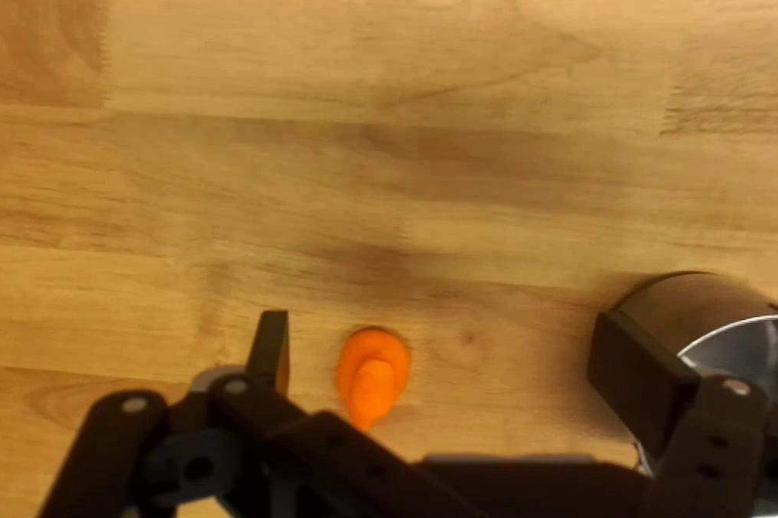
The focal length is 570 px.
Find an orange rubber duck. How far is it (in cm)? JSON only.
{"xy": [373, 361], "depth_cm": 28.2}
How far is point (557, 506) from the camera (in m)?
0.09
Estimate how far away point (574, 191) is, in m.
0.28
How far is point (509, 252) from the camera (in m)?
0.29
